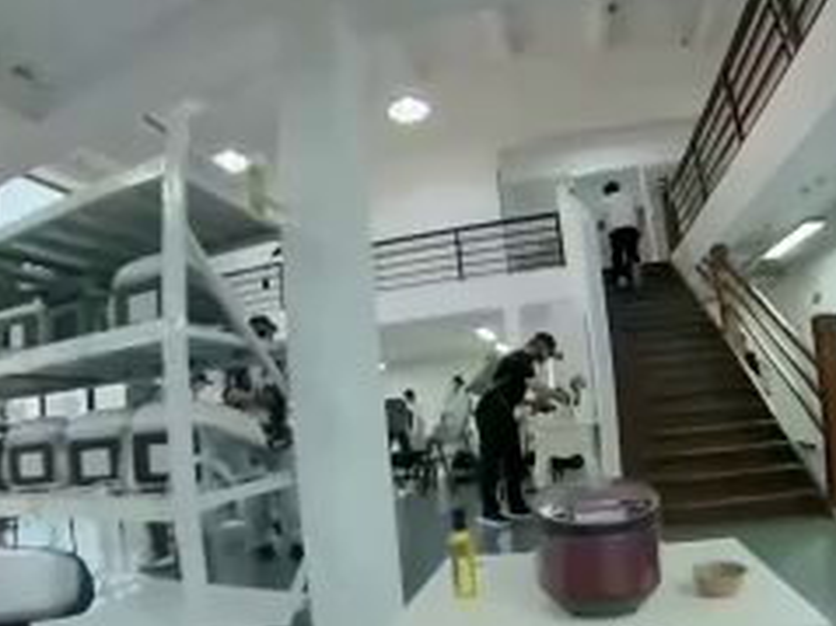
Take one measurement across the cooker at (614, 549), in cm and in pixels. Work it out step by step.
True size ~ 22.1 cm
Edges: (536, 549), (659, 549)
Apparent size = 659 - 536 = 123 px
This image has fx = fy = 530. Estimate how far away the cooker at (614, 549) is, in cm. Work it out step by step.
Depth = focal length * true size / apparent size = 530 * 22.1 / 123 = 95.2 cm
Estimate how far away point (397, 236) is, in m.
7.96
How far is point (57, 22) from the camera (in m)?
1.65
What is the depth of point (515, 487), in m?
4.06
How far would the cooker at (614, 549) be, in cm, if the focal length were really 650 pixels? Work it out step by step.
Depth = focal length * true size / apparent size = 650 * 22.1 / 123 = 116.8 cm
